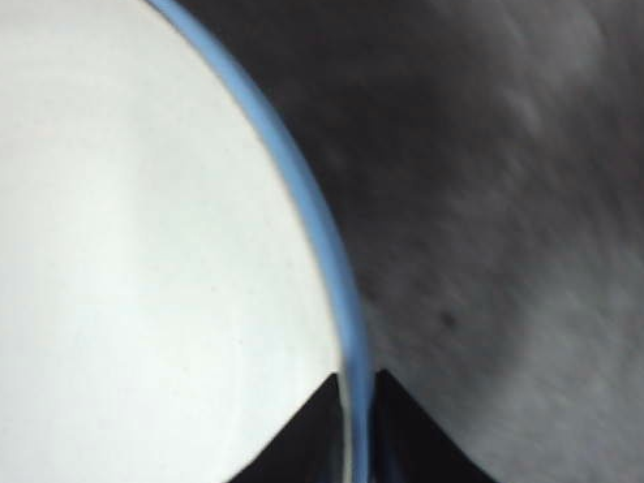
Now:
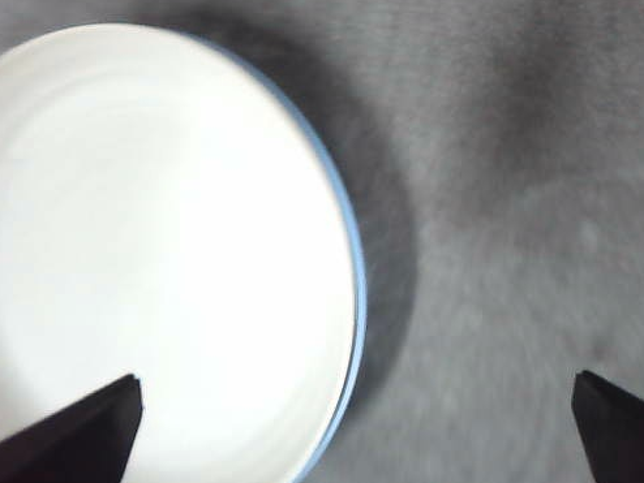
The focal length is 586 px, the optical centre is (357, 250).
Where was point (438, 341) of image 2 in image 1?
hidden
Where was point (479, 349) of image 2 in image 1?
hidden
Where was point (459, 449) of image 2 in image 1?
hidden
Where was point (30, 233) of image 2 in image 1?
out of view
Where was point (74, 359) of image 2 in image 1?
out of view
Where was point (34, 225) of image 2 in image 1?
out of view
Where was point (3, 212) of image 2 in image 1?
out of view
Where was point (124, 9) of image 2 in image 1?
out of view
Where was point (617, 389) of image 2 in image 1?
on the gripper
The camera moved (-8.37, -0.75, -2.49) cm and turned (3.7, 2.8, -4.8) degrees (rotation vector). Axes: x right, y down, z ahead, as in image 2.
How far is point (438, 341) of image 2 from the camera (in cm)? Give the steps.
Match in image 1: hidden, so can't triangulate
Estimated depth ≈ 21.5 cm
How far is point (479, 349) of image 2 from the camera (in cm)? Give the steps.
Match in image 1: hidden, so can't triangulate
Estimated depth ≈ 21.0 cm
